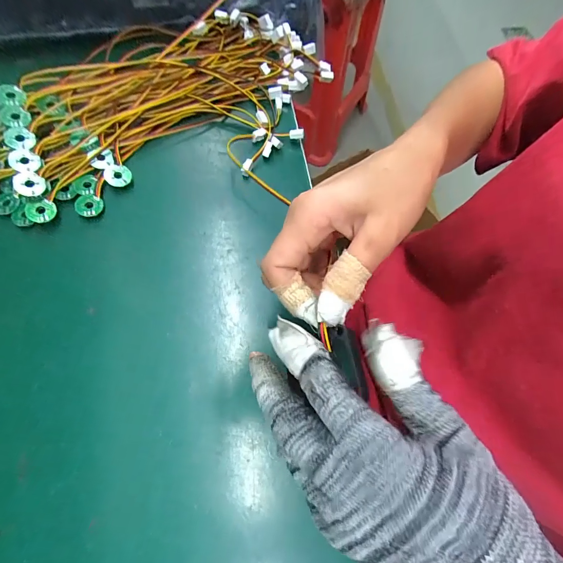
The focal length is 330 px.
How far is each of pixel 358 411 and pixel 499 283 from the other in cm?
15.9

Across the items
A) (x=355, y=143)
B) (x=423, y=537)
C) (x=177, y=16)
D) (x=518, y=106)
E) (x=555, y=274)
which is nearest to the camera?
(x=423, y=537)

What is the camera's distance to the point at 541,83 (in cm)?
23.3

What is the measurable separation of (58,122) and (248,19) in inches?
8.55

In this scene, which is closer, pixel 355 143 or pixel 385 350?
pixel 385 350

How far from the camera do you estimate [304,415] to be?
15.5 cm

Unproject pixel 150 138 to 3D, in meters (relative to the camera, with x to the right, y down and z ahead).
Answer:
(-0.121, -0.132, 0.308)

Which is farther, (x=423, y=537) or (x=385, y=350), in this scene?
(x=385, y=350)

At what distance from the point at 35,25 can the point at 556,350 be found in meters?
0.504

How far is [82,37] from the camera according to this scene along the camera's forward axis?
33.4 cm

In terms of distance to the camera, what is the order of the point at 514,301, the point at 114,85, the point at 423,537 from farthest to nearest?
the point at 114,85 → the point at 514,301 → the point at 423,537

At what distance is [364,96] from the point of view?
1261 millimetres

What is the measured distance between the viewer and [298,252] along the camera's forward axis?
0.586ft

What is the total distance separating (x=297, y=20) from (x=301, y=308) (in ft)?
1.263

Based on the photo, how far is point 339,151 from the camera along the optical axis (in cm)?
135.8

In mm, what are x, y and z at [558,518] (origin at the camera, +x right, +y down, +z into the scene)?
(151, 129, 182)

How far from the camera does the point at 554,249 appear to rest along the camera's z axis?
0.195 meters

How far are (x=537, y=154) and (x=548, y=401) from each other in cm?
16.1

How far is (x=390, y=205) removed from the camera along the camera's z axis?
0.176 metres

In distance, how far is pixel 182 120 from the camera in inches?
12.64

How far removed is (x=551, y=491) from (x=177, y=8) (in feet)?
1.616

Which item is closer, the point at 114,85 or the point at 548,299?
the point at 548,299

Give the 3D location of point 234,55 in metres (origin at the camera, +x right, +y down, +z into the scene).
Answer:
(-0.047, -0.227, 0.336)
